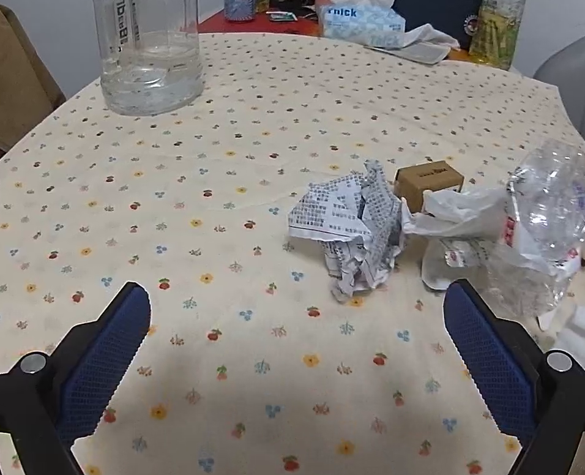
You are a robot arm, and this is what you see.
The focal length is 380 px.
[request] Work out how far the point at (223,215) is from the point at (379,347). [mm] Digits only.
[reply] 138
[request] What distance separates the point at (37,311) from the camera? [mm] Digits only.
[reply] 189
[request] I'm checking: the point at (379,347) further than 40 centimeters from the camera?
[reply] No.
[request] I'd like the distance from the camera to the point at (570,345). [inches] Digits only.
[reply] 5.9
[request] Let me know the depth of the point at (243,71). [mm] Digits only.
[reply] 450
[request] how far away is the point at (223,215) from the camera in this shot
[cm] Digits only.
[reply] 26.2
